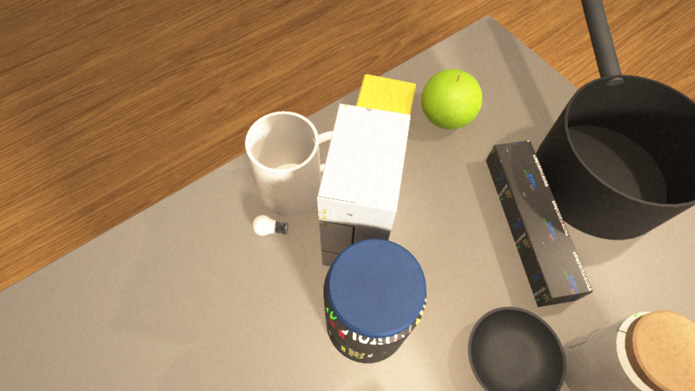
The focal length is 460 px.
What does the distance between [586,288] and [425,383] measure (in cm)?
19.3

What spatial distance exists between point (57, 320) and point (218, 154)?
88.8cm

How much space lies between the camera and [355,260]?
0.373m

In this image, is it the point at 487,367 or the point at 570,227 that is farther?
the point at 570,227

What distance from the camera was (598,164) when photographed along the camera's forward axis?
0.582 meters

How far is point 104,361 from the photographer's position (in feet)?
1.528

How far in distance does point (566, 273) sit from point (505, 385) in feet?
0.431

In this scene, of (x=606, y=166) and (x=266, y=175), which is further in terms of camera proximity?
(x=606, y=166)

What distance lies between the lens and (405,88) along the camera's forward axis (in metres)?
0.603

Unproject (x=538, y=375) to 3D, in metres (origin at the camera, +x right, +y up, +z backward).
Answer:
(0.193, -0.182, -0.464)

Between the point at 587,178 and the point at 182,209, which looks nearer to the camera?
the point at 587,178

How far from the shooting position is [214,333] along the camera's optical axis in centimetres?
48.1

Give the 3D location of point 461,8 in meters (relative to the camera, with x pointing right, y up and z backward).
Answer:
(0.407, 0.663, -1.632)

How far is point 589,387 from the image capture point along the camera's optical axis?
1.386 feet

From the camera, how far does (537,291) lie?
1.629 feet

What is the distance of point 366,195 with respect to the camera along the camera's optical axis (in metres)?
0.368

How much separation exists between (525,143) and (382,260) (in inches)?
11.16

